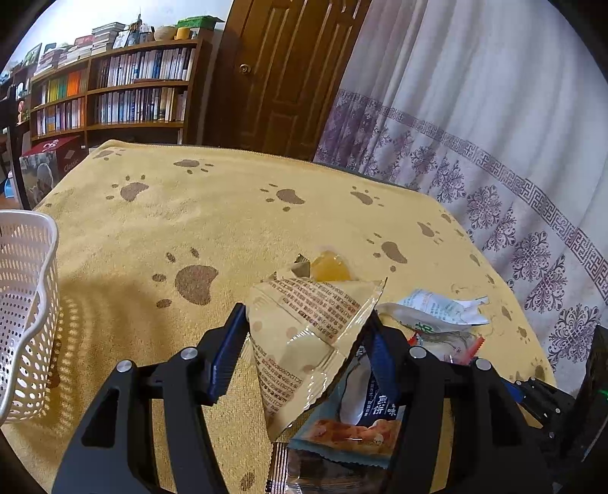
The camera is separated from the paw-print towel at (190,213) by 0.25 m.
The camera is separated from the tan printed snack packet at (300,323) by 0.10 m.
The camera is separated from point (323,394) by 0.08 m.
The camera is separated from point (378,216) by 0.37 m.
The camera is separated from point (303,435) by 0.11 m.
